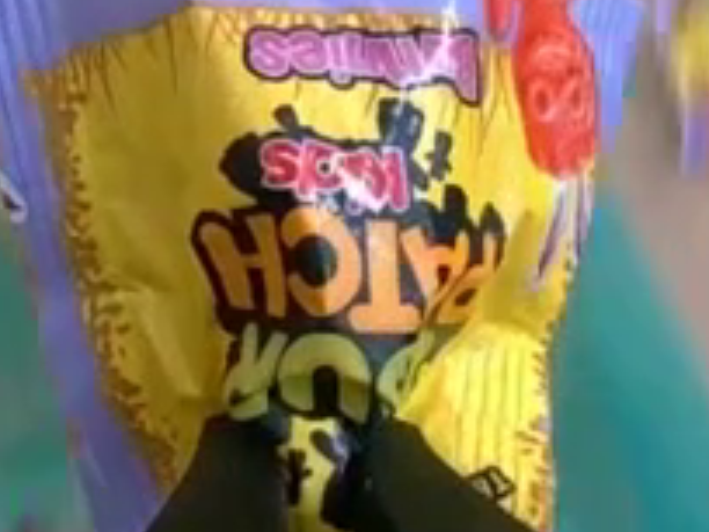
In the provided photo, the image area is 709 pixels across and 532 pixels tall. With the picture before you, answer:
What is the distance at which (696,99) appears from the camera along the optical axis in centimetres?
37.9

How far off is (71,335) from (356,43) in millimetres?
41

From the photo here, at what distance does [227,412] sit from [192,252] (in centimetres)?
1.5

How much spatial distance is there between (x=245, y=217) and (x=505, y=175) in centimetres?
2.9

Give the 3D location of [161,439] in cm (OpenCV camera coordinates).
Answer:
(-1.9, 1.7, 10.8)

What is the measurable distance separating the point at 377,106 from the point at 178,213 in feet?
0.07

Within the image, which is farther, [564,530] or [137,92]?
[564,530]

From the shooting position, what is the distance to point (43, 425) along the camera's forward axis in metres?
0.30

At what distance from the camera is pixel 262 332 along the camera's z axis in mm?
103

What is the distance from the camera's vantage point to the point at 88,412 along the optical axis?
0.11m

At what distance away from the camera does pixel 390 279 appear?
0.10 meters

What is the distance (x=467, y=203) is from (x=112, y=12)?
0.129 ft

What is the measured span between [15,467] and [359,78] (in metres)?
0.22

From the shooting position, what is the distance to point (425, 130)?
0.11m

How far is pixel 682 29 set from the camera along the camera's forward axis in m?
0.41

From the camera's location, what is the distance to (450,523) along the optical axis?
0.268 ft

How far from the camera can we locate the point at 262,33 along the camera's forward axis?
0.11 m

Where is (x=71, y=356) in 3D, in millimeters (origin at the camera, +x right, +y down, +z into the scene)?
(-29, 9, 112)

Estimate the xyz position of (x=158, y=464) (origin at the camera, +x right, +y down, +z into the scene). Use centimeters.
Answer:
(-1.9, 1.9, 10.8)

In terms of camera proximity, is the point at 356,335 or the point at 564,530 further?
the point at 564,530
